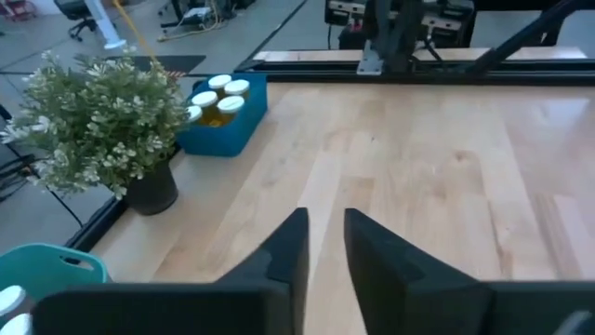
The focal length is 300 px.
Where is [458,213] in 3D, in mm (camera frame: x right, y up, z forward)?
(193, -52, 365)

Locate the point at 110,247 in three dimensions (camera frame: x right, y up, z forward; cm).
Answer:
(-25.2, -10.1, 39.6)

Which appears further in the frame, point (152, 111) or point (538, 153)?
point (538, 153)

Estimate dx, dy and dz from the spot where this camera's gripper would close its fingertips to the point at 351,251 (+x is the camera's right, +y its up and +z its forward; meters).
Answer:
(0.006, -0.006, -0.015)

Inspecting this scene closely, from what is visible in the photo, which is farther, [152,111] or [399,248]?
[152,111]

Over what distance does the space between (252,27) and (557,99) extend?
391.0 cm

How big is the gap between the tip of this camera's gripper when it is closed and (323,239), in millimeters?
262

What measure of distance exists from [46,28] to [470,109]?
6.419 meters

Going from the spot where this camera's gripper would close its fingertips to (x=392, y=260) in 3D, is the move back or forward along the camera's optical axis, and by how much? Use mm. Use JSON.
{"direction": "back", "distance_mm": 42}

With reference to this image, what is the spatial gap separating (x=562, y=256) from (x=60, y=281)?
54.2cm

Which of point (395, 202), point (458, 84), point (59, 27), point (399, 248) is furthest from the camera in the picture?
point (59, 27)

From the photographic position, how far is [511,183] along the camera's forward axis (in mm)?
387

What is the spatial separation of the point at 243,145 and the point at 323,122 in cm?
15.0

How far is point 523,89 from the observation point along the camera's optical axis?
542 millimetres

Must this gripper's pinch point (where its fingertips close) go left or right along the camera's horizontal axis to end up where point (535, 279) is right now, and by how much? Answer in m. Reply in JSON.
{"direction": "right", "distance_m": 0.222}

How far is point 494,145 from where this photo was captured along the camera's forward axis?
444 mm

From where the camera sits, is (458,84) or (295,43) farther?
(295,43)

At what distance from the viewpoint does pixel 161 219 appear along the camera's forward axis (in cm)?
42.2

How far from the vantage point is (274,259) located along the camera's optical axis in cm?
6.9

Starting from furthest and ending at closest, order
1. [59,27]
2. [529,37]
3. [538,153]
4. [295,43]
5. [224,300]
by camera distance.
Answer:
[59,27] → [295,43] → [529,37] → [538,153] → [224,300]

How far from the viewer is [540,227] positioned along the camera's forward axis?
33.5 cm

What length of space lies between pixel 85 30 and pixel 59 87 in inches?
213.67

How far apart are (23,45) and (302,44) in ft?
13.390

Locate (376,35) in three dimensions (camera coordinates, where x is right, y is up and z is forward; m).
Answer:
(0.100, 0.178, 0.396)

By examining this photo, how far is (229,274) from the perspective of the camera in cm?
6.3

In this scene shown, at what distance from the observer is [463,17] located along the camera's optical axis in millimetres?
372

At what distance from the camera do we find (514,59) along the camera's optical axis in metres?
0.614
